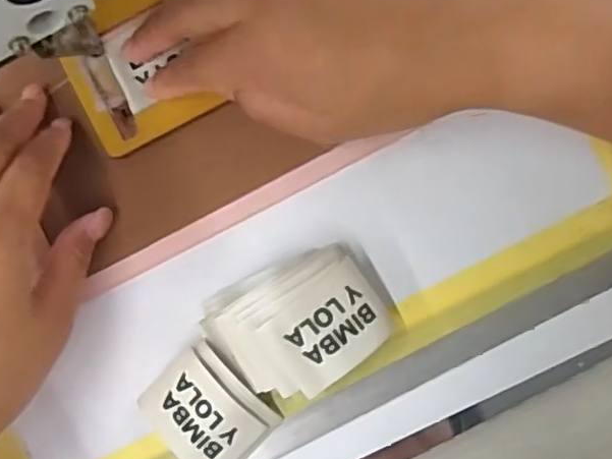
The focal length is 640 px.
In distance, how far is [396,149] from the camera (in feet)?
1.05

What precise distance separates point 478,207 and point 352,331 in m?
0.09

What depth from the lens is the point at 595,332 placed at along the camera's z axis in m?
0.30

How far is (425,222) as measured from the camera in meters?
0.31

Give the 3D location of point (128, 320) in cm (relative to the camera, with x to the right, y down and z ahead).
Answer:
(-8.8, 4.6, 31.2)

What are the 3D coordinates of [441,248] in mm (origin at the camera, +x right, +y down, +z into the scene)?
(65, 11, 312)

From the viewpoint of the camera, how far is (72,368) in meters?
0.31

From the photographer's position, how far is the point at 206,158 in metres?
0.33

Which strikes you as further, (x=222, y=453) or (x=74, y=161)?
(x=74, y=161)

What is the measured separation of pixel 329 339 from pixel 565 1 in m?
0.16

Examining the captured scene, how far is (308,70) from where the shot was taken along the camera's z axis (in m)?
0.26

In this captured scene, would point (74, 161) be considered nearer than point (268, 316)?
No

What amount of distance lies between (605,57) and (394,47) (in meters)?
0.08

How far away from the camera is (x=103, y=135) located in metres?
0.32

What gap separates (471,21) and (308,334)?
5.50 inches

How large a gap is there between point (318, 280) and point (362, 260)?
34 mm

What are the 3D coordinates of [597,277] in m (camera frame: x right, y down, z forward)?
(0.137, 0.025, 0.305)

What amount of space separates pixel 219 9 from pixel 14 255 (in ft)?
0.43

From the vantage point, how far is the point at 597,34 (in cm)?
24.7

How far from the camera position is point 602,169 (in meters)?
0.31
